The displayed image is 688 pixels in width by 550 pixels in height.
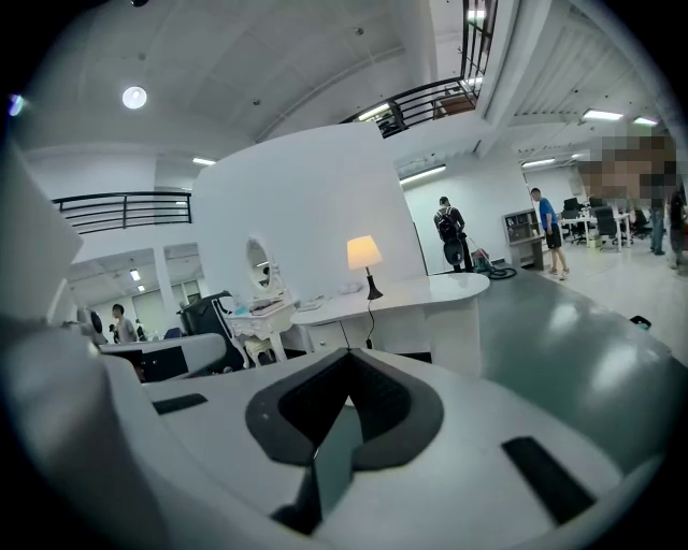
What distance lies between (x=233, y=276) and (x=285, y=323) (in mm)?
1369

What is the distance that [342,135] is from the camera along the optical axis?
1160 mm

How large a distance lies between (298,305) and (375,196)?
1.336 meters

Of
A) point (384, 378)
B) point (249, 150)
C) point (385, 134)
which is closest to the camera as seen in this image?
point (384, 378)

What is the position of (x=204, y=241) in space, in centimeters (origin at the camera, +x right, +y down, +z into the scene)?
(-276.3, -58.5, 252.5)

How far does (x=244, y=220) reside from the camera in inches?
73.21

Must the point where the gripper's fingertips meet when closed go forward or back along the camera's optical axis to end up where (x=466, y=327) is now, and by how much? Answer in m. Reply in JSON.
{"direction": "forward", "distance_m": 0.564}

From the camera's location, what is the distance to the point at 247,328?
1520 millimetres

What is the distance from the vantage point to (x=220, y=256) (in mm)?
2288

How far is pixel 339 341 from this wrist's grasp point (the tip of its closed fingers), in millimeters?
905

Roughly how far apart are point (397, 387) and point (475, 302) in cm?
82.5

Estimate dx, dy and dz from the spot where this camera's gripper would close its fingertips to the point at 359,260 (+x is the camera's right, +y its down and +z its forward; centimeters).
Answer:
(7.1, -11.3, 77.5)

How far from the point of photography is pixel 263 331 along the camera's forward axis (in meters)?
1.387

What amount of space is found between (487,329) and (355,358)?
192.0cm

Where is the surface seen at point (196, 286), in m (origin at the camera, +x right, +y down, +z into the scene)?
(-4.252, 0.419, 3.585)

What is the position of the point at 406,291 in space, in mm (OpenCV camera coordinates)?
(336, 115, 890)

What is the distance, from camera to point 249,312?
145.1cm

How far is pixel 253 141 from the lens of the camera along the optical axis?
156.69 inches

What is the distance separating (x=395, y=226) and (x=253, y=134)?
5882 millimetres

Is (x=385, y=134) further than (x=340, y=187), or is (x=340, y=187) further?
(x=385, y=134)

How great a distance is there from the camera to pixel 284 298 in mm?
1662

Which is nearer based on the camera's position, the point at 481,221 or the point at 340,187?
the point at 340,187

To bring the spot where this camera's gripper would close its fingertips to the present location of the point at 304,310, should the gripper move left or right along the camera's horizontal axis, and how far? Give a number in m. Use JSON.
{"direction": "left", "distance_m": 0.305}

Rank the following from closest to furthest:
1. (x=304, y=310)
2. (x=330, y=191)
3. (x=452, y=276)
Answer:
(x=452, y=276) → (x=304, y=310) → (x=330, y=191)

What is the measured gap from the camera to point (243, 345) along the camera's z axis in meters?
1.834

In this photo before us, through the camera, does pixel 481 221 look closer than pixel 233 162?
No

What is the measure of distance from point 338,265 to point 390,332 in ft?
2.444
